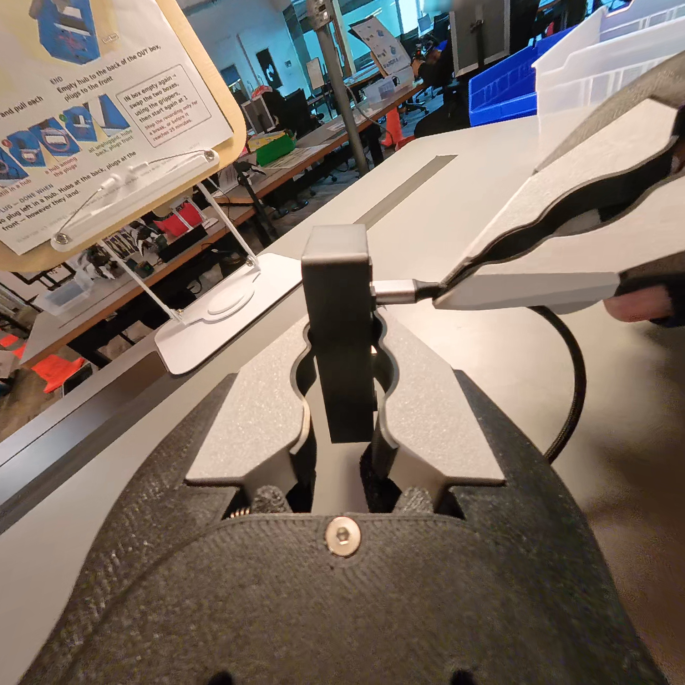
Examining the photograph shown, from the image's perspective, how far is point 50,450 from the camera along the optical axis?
33.3 centimetres

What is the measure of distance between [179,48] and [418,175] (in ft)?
1.189

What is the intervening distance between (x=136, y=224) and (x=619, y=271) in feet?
6.740

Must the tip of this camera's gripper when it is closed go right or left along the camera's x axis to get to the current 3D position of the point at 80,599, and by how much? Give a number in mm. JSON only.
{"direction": "left", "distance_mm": 42}

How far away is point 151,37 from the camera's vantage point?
1.031ft

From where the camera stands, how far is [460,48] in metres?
1.366

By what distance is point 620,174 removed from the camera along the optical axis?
4.09 inches

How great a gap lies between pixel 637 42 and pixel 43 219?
60.3 centimetres

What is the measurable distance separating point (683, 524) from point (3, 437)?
12.215ft

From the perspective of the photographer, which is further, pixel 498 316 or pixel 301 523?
pixel 498 316

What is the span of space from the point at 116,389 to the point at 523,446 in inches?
17.92

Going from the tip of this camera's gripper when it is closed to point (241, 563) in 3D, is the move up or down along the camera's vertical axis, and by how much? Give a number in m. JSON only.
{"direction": "down", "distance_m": 0.052}

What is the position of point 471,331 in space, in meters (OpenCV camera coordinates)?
(0.102, -0.009, 0.228)

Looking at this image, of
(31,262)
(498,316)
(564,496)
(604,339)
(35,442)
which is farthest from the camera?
(35,442)

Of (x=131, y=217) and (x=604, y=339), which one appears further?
(x=131, y=217)

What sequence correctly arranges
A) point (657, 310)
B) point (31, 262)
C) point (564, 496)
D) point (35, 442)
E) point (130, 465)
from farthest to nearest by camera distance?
1. point (35, 442)
2. point (31, 262)
3. point (130, 465)
4. point (657, 310)
5. point (564, 496)

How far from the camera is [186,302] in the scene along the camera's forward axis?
1.940 metres

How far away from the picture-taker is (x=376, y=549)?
0.049 metres

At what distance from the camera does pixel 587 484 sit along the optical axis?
13.9cm

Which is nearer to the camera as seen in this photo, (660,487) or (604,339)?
(660,487)

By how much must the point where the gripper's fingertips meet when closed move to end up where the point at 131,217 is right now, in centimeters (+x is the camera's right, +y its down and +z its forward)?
(-25.7, -13.6, 19.6)

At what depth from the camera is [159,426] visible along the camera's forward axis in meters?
0.290

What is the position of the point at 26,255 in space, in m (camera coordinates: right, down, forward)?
(-0.343, -0.095, 0.312)

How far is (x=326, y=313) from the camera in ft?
0.355

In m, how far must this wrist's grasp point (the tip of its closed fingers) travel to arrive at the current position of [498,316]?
0.145

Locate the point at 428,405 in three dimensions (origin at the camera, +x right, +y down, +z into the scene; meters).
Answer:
(0.024, 0.018, 0.082)

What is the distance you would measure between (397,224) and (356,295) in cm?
33.9
